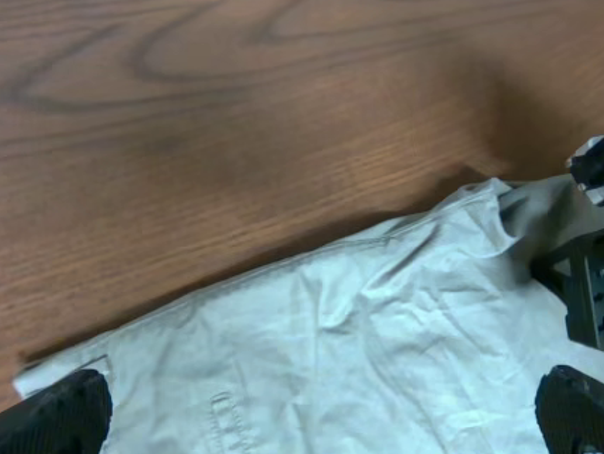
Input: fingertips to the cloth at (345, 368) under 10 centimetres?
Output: No.
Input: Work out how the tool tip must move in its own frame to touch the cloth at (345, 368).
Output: 1.4 centimetres right, 15.2 centimetres down, 17.1 centimetres forward.
